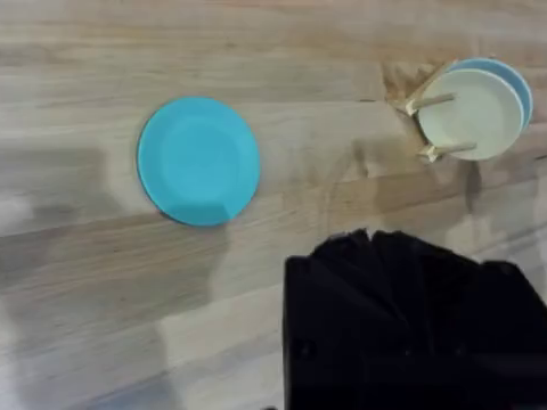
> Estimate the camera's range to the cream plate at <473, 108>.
47.3 cm
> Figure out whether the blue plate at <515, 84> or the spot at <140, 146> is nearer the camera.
the spot at <140, 146>
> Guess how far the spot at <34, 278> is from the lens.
30.7 cm
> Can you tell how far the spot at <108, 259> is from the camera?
33.4 cm
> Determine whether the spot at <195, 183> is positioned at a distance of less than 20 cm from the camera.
no
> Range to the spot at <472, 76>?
45.3 cm
